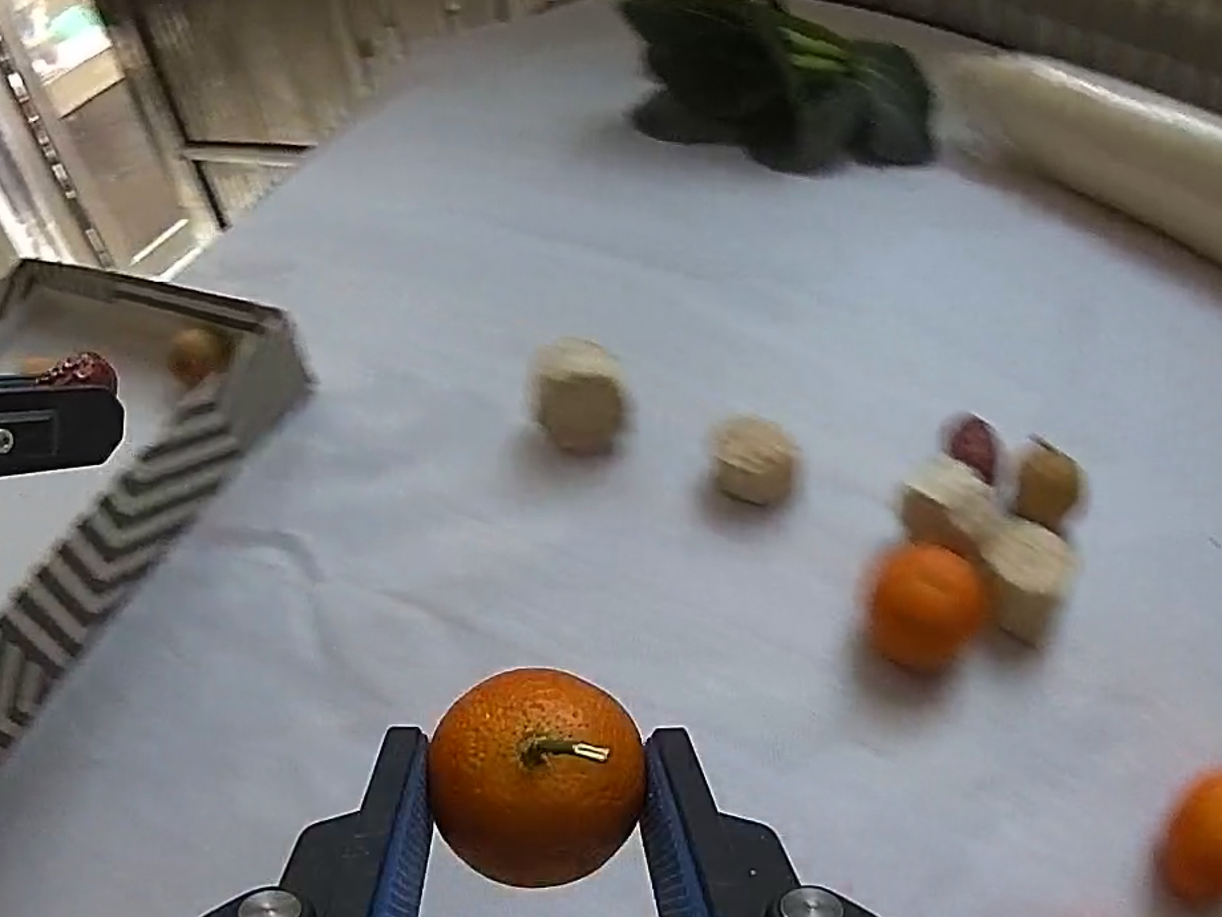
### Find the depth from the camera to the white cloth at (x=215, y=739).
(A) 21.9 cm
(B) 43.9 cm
A

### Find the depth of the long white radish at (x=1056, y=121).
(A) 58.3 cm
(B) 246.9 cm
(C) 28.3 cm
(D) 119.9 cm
C

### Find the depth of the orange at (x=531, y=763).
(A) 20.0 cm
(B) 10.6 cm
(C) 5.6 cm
B

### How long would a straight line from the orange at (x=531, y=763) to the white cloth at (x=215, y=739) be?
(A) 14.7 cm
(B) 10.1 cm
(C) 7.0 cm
A

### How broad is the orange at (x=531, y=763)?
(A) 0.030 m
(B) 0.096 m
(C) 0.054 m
A

